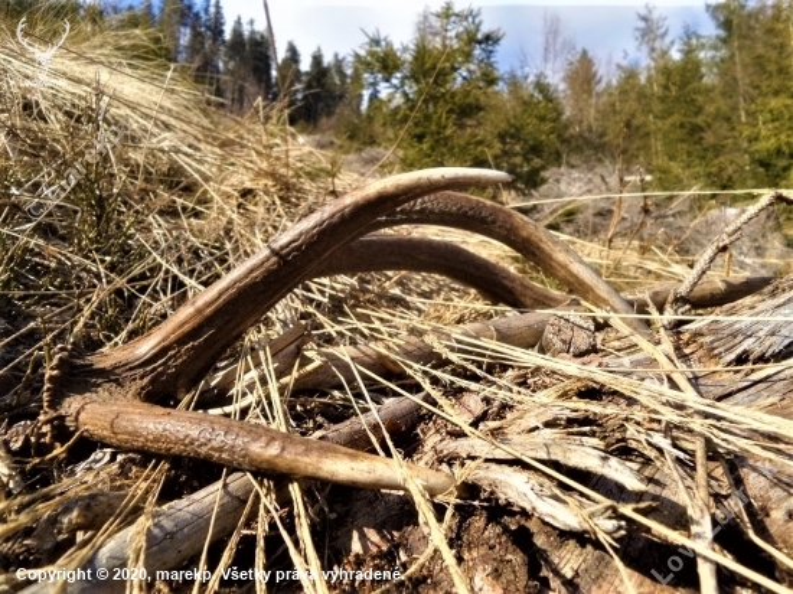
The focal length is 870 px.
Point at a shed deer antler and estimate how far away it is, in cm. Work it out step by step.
Position in the image: (248, 299)
Endpoints: (75, 428), (529, 221)
Size in the image = √((529 - 75)² + (428 - 221)²) = 499 px
Actual size ≈ 31.8 cm
Distance from the camera = focal length · actual size / size in the image = 870 · 31.8 / 499 = 55.4 cm
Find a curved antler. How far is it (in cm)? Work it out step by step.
Position in the image: (257, 289)
Endpoints: (80, 388), (499, 172)
Size in the image = √((499 - 80)² + (388 - 172)²) = 471 px
Actual size ≈ 30.2 cm
Distance from the camera = focal length · actual size / size in the image = 870 · 30.2 / 471 = 55.8 cm
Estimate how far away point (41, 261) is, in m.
0.697
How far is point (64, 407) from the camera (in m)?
0.534
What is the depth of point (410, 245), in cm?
70.1
